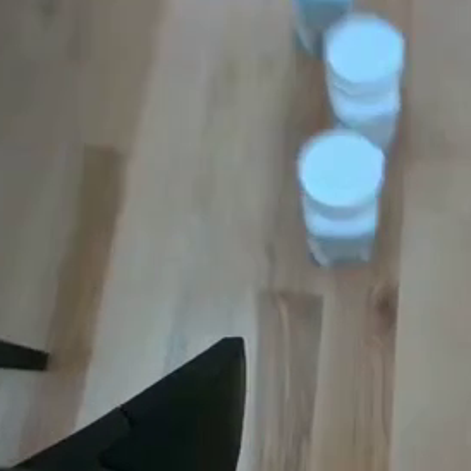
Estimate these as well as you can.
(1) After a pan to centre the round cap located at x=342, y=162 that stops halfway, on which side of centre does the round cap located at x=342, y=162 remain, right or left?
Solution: right
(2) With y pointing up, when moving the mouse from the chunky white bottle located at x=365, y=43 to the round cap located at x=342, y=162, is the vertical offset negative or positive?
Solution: negative
